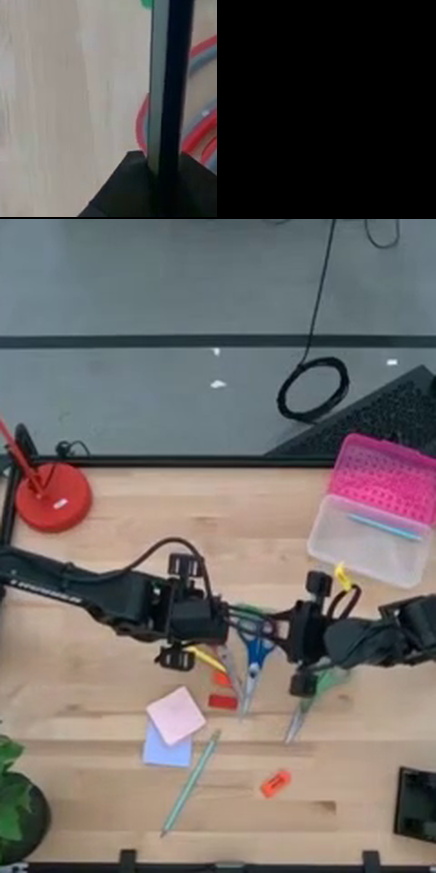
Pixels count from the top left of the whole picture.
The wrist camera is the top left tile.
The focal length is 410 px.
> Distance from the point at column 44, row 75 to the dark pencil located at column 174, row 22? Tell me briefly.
I get 6.3 in.
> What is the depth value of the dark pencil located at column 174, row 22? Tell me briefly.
It's about 2.8 in away.
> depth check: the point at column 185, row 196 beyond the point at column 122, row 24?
nope
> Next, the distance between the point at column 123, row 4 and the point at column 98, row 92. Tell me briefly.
My estimate is 1.8 in.
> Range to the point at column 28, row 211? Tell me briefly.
The camera is 9.3 in from the point at column 28, row 211.
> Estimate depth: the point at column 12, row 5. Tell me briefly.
Close to 9.1 in.
